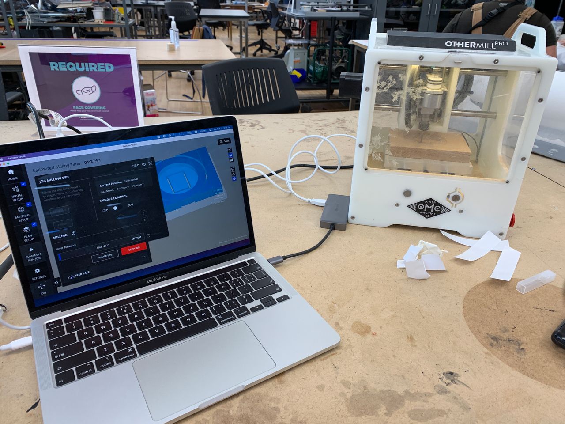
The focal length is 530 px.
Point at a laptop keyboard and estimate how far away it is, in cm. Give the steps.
Pixel: (157, 320)
Edges: (52, 355), (272, 279)
Size in pixels = √((272 - 52)² + (355 - 279)²) = 233 px
Real size ≈ 26.0 cm
Depth = focal length · real size / size in pixels = 530 · 26.0 / 233 = 59.1 cm
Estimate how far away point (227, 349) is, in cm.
56.8
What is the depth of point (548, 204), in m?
0.863
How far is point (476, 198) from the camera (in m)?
0.752
